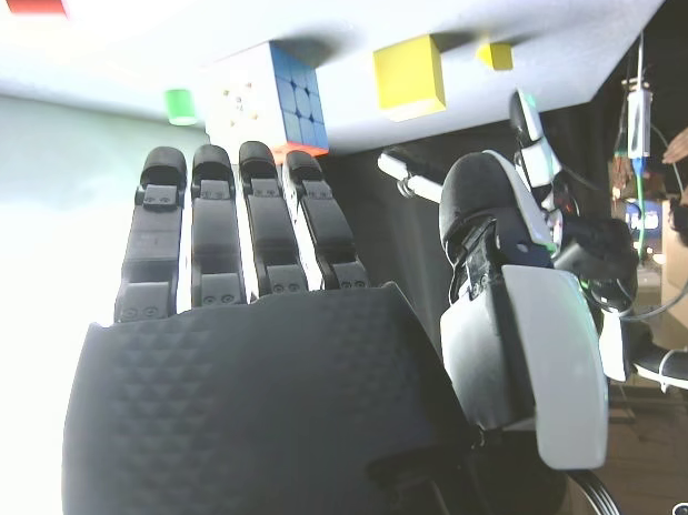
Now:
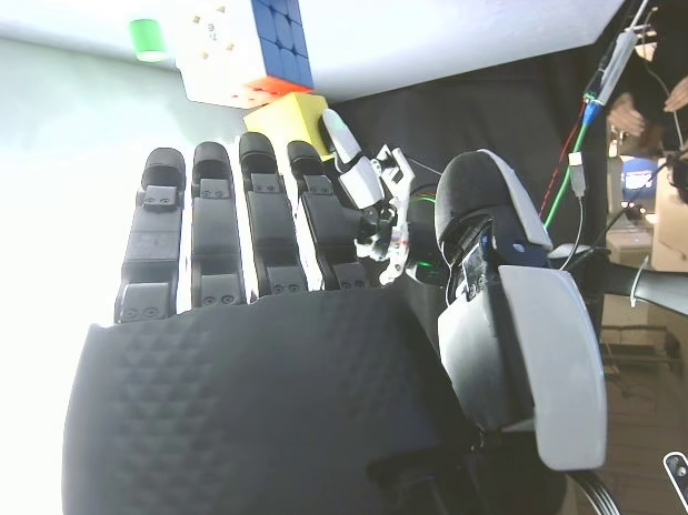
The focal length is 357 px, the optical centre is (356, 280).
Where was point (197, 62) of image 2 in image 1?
[224, 129]
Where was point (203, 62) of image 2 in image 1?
[230, 129]
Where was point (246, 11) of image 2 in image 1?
[270, 87]
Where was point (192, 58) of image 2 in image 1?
[221, 125]
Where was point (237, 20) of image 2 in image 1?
[262, 94]
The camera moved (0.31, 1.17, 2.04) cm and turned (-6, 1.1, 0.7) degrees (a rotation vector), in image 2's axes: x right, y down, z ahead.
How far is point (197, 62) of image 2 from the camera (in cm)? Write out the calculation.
Match in image 1: (224, 129)
Lens distortion: too large to triangulate
Depth ≈ 31.2 cm
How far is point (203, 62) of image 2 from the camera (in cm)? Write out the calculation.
Match in image 1: (230, 129)
Lens distortion: too large to triangulate
Depth ≈ 31.1 cm
